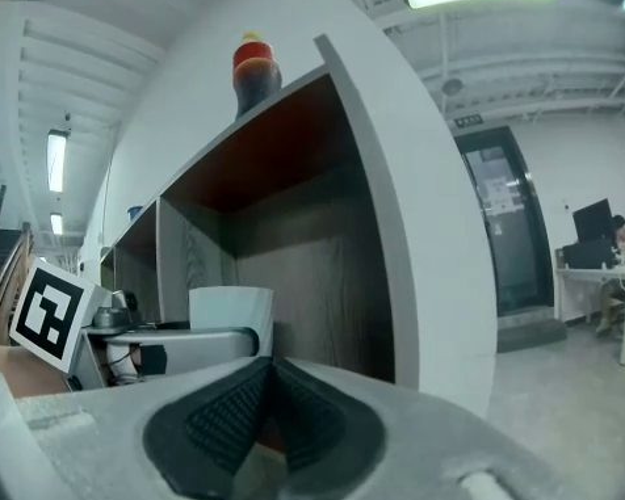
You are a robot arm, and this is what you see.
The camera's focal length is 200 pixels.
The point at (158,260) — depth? 20.0 centimetres.
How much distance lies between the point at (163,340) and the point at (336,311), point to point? 18.7 centimetres.
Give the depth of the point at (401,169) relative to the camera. 21.7 centimetres.
